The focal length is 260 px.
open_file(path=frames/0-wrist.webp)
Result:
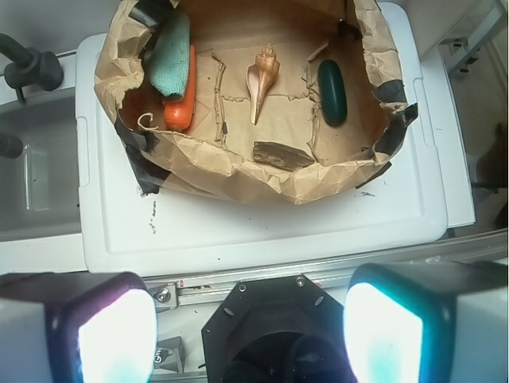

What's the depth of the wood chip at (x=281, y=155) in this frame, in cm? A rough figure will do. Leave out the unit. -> 29
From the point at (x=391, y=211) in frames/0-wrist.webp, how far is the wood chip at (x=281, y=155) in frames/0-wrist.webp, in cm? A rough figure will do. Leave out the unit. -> 14
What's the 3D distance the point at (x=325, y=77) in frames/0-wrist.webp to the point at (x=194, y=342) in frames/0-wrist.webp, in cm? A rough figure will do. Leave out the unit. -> 32
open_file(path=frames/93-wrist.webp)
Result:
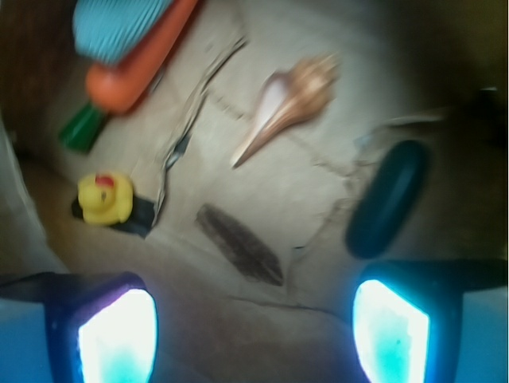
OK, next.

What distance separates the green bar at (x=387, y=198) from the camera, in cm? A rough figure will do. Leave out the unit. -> 14
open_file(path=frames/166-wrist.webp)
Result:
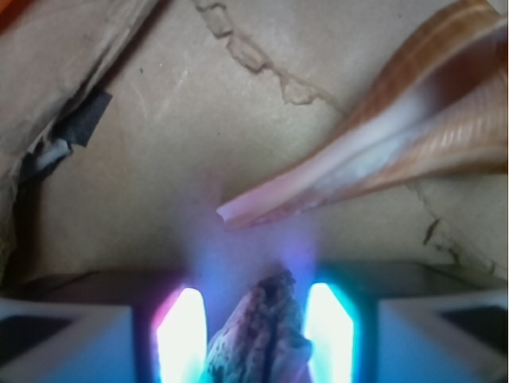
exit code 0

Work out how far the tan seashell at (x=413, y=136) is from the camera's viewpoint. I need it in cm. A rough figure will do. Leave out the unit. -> 5
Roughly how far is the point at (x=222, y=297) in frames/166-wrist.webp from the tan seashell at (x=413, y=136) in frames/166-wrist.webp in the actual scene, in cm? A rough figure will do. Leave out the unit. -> 5
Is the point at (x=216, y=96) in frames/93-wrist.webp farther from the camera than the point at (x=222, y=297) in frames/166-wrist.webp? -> yes
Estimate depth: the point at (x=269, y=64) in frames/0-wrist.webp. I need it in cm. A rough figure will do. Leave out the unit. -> 28
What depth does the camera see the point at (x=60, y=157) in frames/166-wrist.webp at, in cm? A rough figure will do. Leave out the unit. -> 6
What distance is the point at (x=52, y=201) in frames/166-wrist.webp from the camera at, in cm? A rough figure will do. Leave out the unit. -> 6
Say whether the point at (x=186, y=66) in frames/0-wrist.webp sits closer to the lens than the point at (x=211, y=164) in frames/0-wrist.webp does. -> no
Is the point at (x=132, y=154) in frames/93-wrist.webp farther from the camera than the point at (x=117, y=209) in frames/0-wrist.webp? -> no
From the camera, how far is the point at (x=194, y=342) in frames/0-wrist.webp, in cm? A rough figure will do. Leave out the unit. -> 28
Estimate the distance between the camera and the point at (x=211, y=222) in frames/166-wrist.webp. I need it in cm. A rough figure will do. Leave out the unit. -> 6
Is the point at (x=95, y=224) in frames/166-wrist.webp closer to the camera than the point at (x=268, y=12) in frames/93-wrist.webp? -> yes
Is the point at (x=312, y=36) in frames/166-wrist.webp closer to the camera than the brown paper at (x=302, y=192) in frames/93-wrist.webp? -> yes
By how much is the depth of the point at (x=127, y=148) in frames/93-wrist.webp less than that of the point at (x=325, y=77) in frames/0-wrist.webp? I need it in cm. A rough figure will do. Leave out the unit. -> 12
